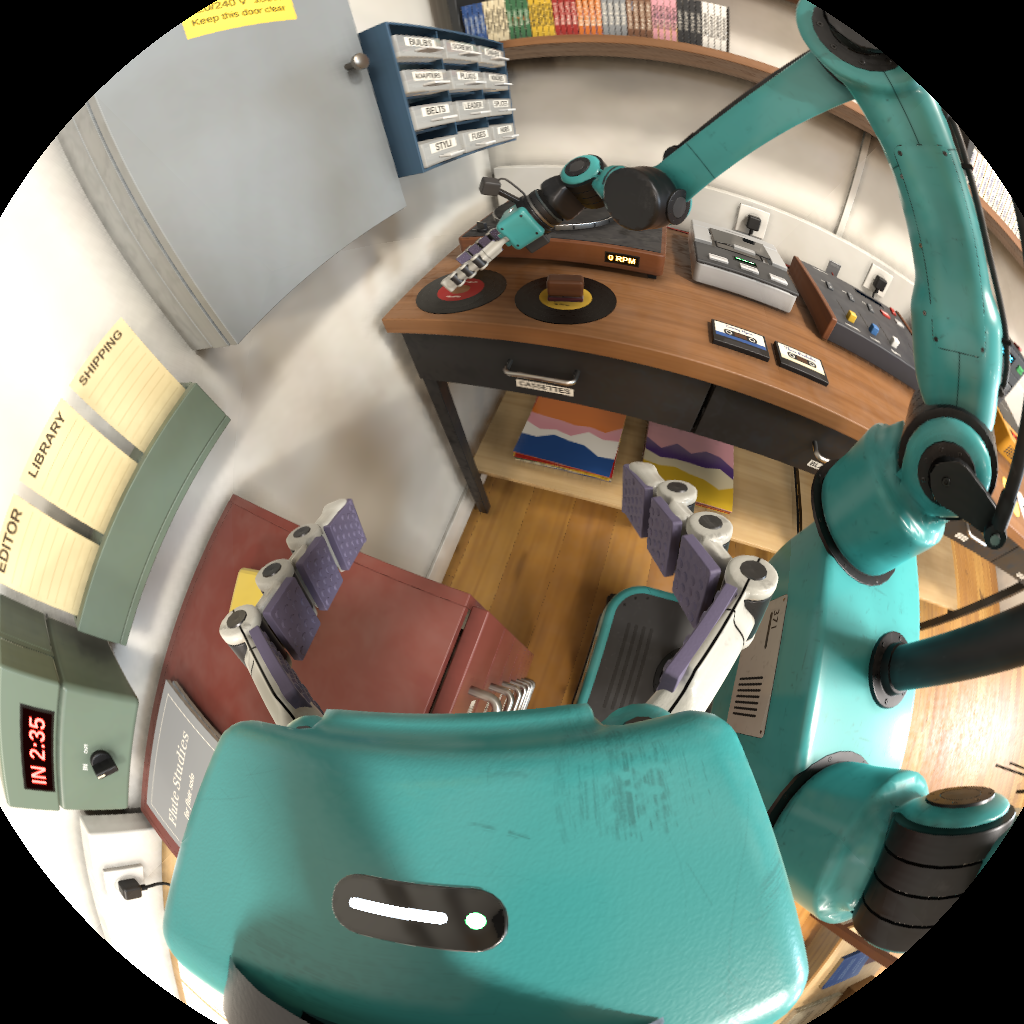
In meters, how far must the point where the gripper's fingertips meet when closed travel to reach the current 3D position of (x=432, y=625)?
0.186

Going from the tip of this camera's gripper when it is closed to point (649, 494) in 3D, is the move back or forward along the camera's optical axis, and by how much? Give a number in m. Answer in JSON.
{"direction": "back", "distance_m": 0.027}

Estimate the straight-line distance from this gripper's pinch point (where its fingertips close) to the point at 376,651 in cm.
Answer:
21.9

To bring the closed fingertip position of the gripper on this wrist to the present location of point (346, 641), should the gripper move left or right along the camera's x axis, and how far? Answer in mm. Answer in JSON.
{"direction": "left", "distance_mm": 144}

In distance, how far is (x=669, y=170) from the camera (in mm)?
240

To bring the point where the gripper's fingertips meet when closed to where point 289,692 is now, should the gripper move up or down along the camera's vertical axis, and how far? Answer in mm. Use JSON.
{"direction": "down", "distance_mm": 43}

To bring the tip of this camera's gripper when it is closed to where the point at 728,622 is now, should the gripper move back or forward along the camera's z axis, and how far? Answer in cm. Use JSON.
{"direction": "back", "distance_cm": 8.4}

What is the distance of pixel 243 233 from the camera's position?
0.193m

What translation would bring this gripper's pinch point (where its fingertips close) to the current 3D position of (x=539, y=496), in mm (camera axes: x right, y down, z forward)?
(116, -56, 1210)

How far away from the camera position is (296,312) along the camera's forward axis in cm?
41.3

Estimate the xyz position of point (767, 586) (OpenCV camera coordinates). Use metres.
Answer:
(0.062, 0.018, 0.070)

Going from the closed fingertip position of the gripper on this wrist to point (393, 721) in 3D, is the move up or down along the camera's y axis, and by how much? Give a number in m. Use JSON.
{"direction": "down", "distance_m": 0.036}

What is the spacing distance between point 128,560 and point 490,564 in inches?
43.56

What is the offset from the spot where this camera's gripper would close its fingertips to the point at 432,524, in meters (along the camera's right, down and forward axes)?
(-0.238, 0.043, 0.946)

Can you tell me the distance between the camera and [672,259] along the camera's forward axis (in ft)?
1.918

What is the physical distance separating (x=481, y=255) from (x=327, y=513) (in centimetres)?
46.0

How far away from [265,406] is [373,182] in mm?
354

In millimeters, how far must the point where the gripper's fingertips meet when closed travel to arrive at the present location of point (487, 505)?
1174

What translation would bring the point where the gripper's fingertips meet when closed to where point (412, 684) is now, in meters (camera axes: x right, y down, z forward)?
(-0.074, 0.151, 0.123)

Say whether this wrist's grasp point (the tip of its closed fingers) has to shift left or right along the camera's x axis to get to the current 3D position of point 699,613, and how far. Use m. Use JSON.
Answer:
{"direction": "right", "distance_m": 0.063}
